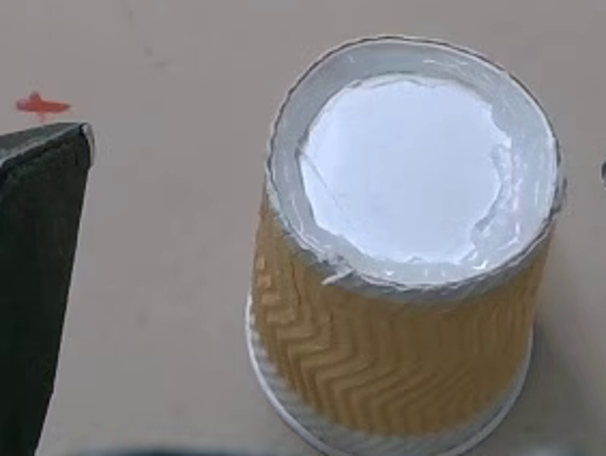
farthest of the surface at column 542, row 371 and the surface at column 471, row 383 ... The surface at column 542, row 371
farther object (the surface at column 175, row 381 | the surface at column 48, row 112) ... The surface at column 48, row 112
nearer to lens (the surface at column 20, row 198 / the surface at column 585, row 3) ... The surface at column 20, row 198
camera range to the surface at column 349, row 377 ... 17.2 centimetres
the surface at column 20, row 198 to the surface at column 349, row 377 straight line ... 10.7 centimetres
